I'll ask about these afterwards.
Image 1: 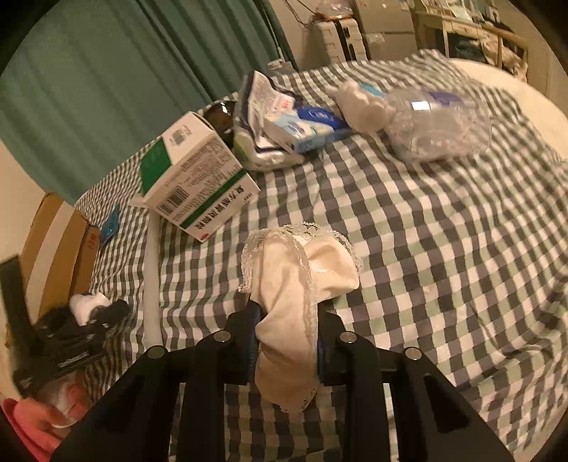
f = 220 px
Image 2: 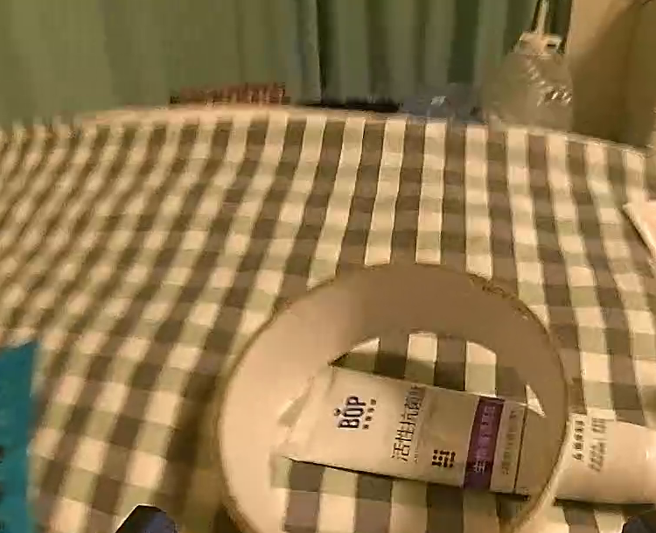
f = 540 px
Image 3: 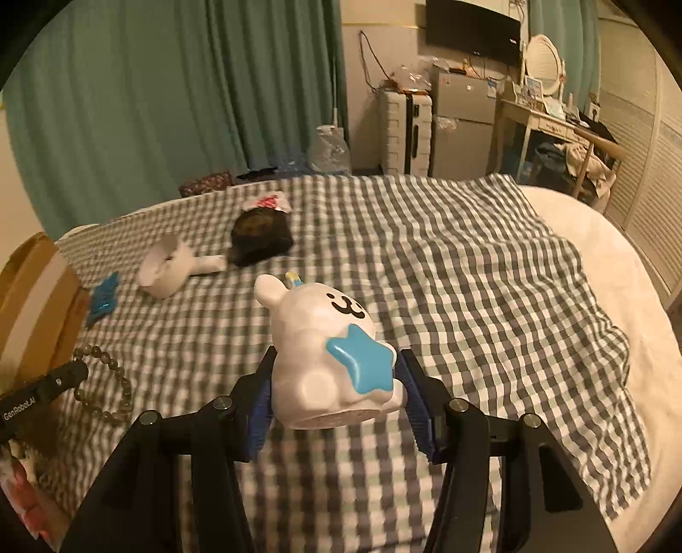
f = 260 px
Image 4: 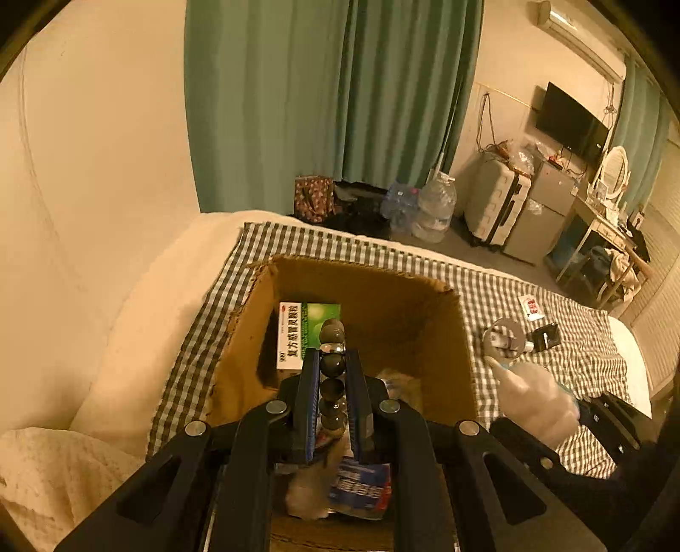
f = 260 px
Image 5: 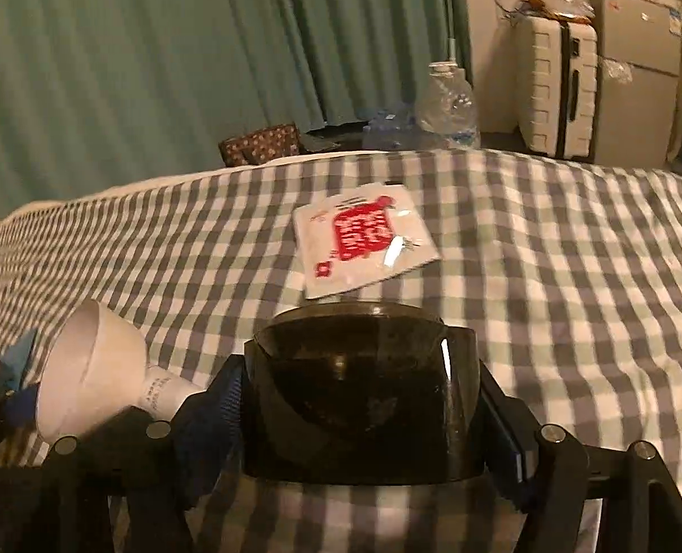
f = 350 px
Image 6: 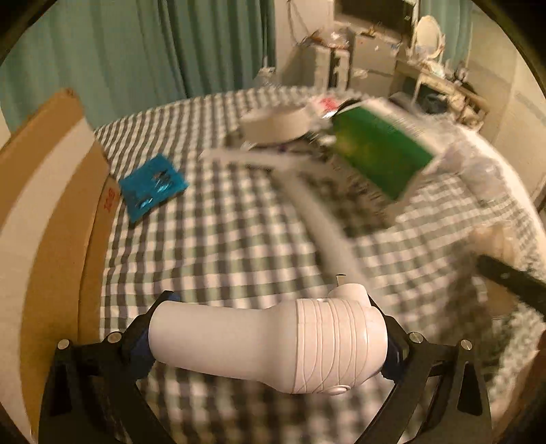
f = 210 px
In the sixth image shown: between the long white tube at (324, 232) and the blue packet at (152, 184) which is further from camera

The blue packet.

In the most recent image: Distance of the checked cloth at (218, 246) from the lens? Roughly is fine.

About 0.16 m.

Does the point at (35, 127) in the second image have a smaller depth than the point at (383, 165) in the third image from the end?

Yes.

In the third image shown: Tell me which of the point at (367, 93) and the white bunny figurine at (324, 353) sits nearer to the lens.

The white bunny figurine at (324, 353).

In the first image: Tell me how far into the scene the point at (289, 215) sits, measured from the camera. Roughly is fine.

About 0.16 m.

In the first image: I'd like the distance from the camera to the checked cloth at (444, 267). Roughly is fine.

About 0.11 m.

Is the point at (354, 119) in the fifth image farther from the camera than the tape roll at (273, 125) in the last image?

Yes.

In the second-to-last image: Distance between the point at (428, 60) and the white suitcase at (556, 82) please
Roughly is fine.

About 0.70 m.

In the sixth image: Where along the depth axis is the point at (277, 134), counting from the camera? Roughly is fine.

About 0.22 m.

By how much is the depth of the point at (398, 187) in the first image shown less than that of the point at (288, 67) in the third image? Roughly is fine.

1.18 m.

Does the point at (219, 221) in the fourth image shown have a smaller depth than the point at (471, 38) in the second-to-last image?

Yes.

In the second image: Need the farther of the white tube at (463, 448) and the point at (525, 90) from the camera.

The point at (525, 90).

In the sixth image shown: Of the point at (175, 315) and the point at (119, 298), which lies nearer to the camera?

The point at (175, 315).

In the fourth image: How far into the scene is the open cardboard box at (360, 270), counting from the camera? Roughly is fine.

About 0.28 m.

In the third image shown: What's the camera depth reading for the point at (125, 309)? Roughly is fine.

About 0.26 m.

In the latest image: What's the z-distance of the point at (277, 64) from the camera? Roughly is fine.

About 1.36 m.

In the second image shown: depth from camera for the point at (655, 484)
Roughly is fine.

About 0.11 m.

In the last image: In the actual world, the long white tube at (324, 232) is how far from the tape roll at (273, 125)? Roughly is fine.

About 0.14 m.

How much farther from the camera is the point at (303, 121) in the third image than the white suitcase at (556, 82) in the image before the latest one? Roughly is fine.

0.68 m.

